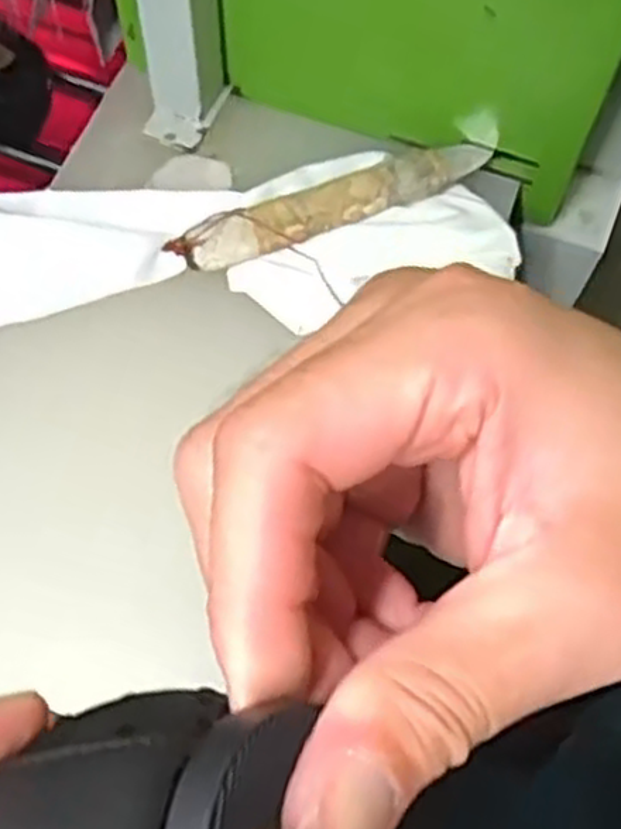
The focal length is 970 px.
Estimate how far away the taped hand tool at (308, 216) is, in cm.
50.6
